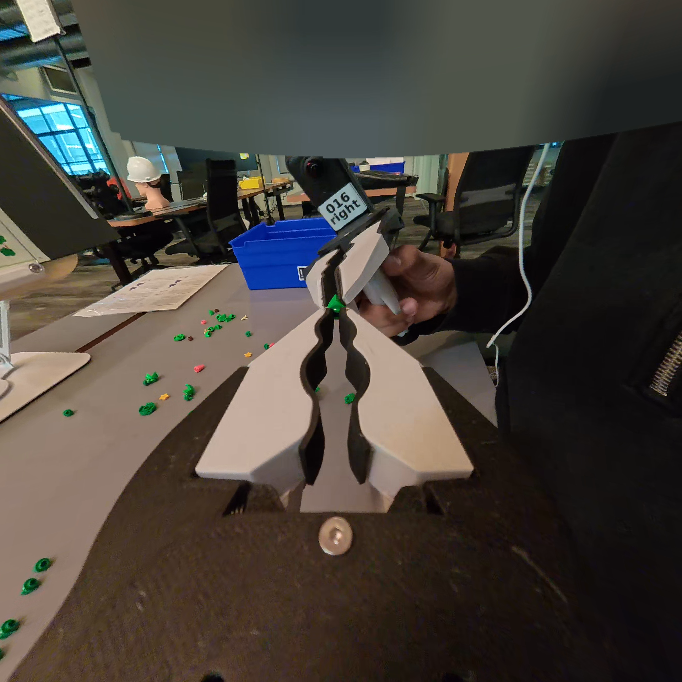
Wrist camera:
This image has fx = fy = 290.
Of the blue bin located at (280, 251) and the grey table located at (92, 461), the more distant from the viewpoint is the blue bin.
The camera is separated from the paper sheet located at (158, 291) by twenty-five inches.
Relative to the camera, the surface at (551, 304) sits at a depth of eight inches.
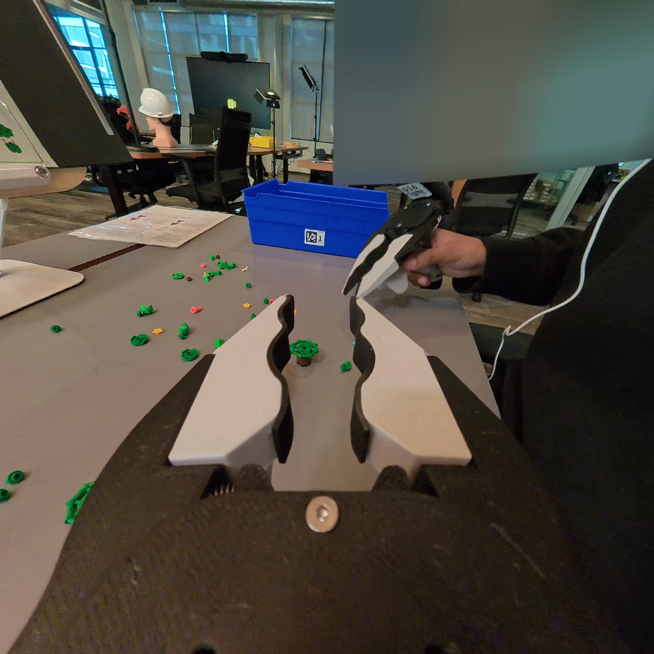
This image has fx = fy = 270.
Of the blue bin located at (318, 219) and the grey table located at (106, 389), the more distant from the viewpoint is the blue bin.
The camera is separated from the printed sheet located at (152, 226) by twenty-four inches.
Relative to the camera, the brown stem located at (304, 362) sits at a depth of eleven inches.
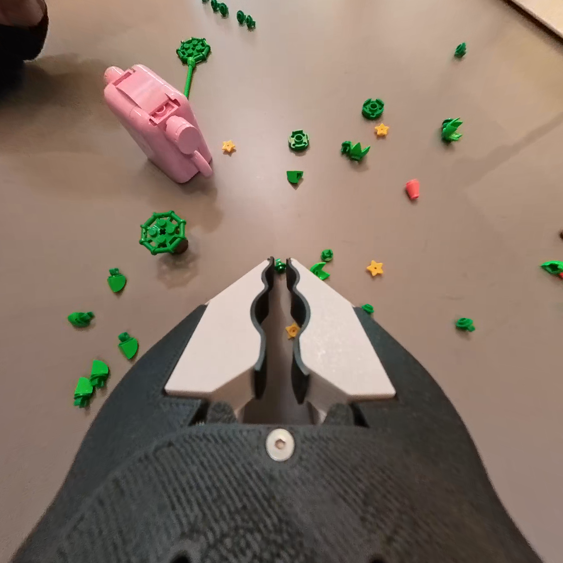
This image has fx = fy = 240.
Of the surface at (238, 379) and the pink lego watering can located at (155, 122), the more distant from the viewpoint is the pink lego watering can located at (155, 122).
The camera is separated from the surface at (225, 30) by nine inches.
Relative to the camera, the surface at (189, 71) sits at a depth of eight inches.
